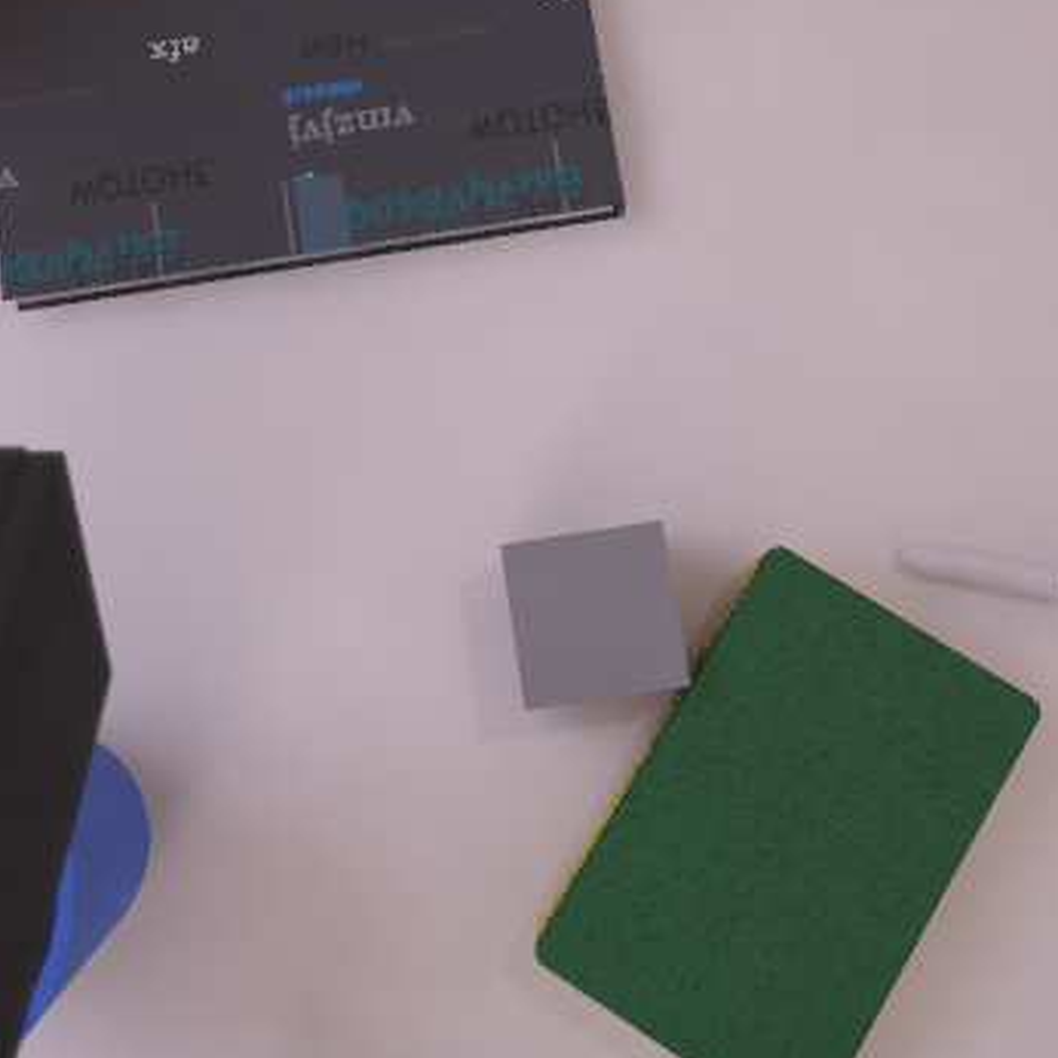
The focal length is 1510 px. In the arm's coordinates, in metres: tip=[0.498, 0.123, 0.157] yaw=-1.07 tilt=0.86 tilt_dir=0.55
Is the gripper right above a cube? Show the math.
Cube: at (593, 614)
Spot straight below the gripper: (576, 646)
Offset right in the image: about 0.004 m
Offset up in the image: about 0.007 m
Image right, in the arm's axes = (cos(yaw), sin(yaw)) = (cos(-1.07), sin(-1.07)) = (0.480, -0.877)
Image up, in the arm's axes = (-sin(yaw), cos(yaw)) = (0.877, 0.480)
Move = offset right * image right + offset up * image up = 0.004 * (0.480, -0.877) + 0.007 * (0.877, 0.480) = (0.008, 0.000) m
New position = tip + move = (0.498, 0.123) + (0.008, 0.000) = (0.506, 0.123) m
Length of the move = sqrt(0.008^2 + 0.000^2) = 0.008 m
Lined up (within 0.02 m)? 0.008 < 0.02, so yes
